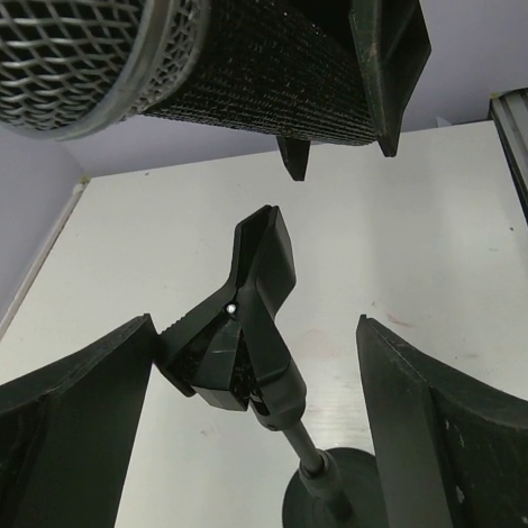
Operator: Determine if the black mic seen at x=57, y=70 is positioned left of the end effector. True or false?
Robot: true
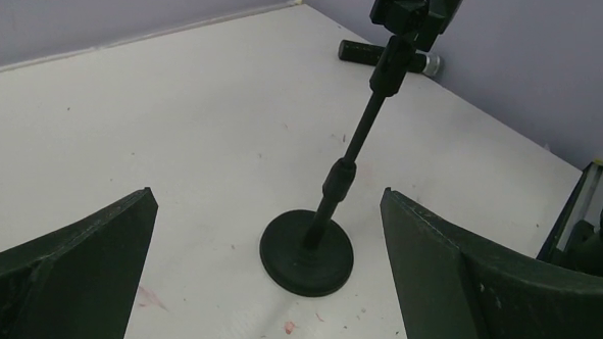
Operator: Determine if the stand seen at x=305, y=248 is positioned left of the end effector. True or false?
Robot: false
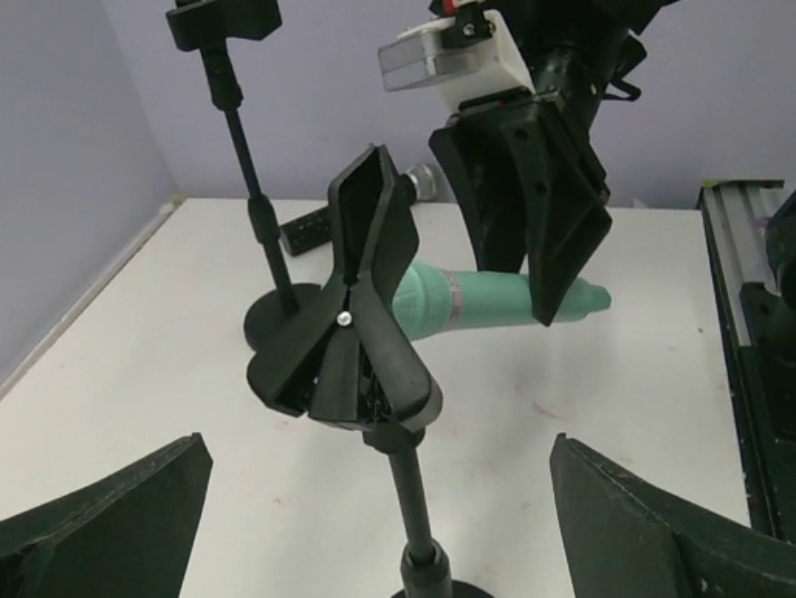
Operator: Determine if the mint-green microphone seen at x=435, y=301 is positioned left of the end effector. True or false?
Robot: false
